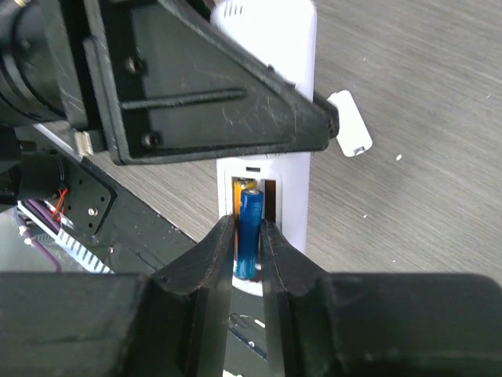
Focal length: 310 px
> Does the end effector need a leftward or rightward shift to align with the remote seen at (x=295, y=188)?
Right
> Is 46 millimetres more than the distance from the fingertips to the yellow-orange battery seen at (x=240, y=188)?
Yes
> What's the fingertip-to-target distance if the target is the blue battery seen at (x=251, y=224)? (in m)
0.011 metres
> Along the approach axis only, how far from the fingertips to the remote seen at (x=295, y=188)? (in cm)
0.7 centimetres
